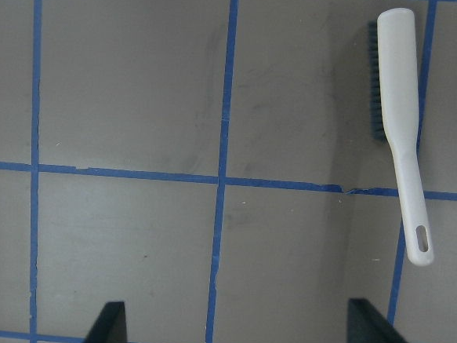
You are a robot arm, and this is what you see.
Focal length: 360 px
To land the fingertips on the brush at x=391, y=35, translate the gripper 18.4 cm to the right, 18.8 cm up and 24.5 cm forward.
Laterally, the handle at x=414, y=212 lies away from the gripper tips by 20.7 cm to the right.
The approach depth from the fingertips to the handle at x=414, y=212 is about 22.5 cm.
